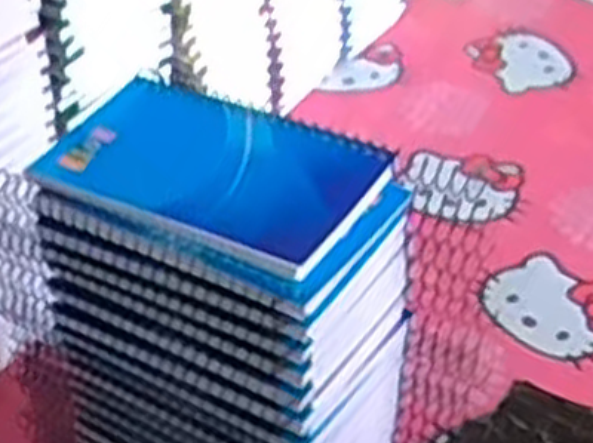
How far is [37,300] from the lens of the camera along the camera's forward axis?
48.1cm

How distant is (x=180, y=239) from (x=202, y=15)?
30.9 cm

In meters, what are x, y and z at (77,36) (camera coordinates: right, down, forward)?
(-0.117, -0.099, 0.585)

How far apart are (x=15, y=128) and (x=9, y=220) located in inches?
4.79

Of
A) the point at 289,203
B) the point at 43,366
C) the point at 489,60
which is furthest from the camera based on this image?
the point at 489,60

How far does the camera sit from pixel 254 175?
0.44 metres

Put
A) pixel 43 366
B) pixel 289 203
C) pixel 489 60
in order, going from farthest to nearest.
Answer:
pixel 489 60
pixel 43 366
pixel 289 203

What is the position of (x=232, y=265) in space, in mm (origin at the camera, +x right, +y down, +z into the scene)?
(-24, 16, 405)

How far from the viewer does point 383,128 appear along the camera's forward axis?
0.84m

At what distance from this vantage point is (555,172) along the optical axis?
2.522 ft

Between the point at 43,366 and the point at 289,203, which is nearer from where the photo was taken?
the point at 289,203

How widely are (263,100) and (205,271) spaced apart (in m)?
0.39

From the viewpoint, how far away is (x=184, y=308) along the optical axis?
426 millimetres

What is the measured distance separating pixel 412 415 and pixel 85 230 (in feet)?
0.61

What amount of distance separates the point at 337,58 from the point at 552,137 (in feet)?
0.58

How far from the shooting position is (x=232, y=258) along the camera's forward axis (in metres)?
0.41

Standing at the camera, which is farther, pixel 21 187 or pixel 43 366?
pixel 43 366

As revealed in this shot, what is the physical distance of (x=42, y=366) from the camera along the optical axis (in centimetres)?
50.8

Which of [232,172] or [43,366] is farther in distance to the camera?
[43,366]

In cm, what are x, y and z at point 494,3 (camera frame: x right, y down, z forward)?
(16.7, -18.5, 97.5)

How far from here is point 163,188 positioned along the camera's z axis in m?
0.43

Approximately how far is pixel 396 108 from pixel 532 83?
0.367 ft

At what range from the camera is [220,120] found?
471mm
